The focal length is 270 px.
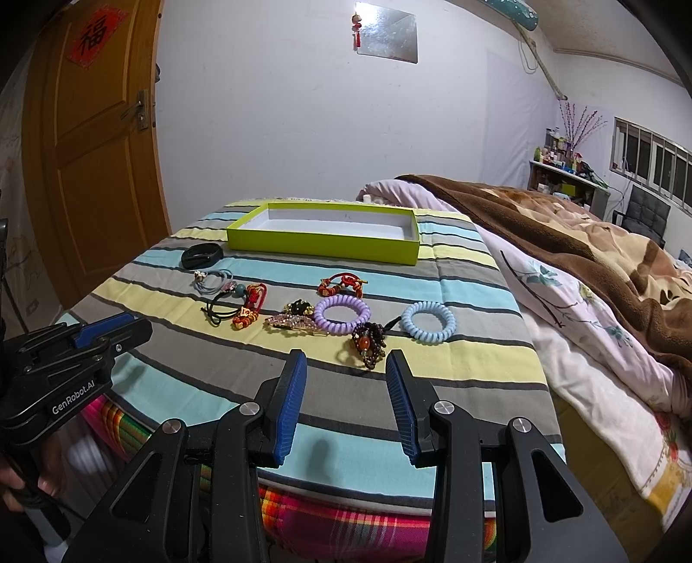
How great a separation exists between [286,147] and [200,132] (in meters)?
0.479

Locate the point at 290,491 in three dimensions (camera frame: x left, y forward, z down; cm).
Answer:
(2.9, 11.4, 11.0)

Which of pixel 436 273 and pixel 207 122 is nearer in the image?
pixel 436 273

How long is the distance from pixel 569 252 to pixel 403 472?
0.720m

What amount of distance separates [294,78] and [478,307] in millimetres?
1419

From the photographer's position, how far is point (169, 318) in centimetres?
24.3

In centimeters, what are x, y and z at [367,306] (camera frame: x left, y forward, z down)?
(-2.3, 25.7, 1.5)

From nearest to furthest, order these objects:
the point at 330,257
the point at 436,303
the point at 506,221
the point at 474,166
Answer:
1. the point at 436,303
2. the point at 330,257
3. the point at 506,221
4. the point at 474,166

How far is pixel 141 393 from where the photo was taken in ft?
0.515

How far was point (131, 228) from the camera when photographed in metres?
0.912

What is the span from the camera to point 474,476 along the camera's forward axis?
48 millimetres

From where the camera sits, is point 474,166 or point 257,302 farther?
point 474,166

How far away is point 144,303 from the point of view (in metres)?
0.263

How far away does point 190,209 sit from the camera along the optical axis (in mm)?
1256

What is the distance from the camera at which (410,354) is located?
0.213 meters

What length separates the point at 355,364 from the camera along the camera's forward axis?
0.206 meters

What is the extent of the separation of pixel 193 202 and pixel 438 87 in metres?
1.639

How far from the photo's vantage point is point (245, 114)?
1081 millimetres

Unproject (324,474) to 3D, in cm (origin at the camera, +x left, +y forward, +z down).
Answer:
(1.1, 12.7, 10.6)

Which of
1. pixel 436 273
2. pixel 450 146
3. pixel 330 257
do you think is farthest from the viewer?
pixel 450 146

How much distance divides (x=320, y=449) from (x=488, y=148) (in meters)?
2.144

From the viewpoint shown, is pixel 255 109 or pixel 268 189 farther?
pixel 268 189

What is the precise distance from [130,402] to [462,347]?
0.285 m
